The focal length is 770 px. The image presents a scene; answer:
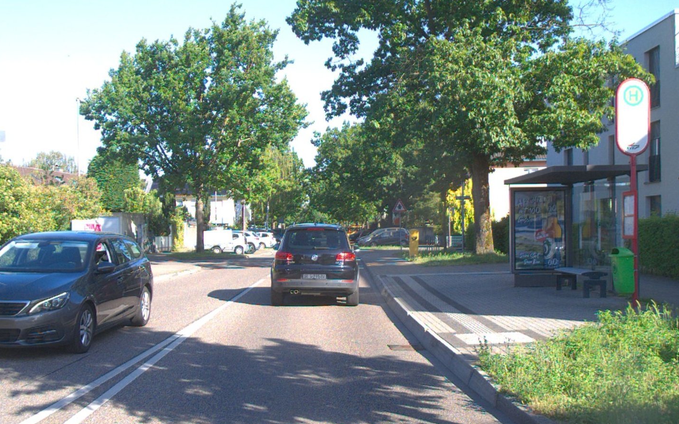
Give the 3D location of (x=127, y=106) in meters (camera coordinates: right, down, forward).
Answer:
(-10.97, -5.23, 39.61)

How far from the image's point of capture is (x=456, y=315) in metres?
12.5

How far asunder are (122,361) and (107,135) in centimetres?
3593

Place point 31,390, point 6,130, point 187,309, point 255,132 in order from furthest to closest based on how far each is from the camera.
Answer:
point 255,132 → point 6,130 → point 187,309 → point 31,390

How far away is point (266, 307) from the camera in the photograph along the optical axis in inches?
610

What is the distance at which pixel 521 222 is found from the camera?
1755 cm

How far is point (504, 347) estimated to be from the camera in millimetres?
9263

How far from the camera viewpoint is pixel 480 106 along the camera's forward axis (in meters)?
26.3

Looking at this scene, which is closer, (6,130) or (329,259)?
(329,259)

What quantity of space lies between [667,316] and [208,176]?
34476 millimetres

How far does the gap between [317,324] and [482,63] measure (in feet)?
47.2

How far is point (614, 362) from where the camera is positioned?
26.0ft

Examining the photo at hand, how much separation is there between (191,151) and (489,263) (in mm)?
21178

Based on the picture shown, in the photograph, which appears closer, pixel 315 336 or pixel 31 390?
pixel 31 390

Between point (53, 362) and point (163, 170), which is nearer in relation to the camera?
point (53, 362)

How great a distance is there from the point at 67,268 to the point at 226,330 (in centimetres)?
273

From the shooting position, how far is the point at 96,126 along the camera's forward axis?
138 ft

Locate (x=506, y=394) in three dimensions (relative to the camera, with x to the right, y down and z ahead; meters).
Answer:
(1.53, 1.59, 7.07)

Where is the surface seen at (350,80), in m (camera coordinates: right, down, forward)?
(0.46, -5.41, 33.54)

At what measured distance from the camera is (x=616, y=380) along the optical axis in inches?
273

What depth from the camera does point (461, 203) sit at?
163ft

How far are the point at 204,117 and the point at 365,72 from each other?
12.0 meters

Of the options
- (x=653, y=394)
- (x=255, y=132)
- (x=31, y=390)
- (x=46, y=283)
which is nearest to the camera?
(x=653, y=394)
